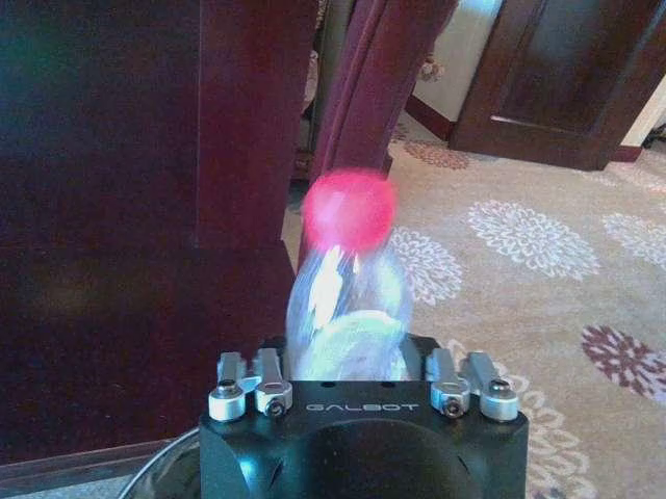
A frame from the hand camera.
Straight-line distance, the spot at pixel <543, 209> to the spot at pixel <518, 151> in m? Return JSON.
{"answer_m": 0.51}
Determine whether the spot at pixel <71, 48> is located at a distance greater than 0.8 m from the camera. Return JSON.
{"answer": false}
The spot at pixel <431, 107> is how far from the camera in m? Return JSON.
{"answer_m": 2.07}
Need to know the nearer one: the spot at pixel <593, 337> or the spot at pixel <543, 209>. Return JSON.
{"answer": "spot at pixel <593, 337>"}
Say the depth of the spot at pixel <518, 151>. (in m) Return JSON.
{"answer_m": 1.93}
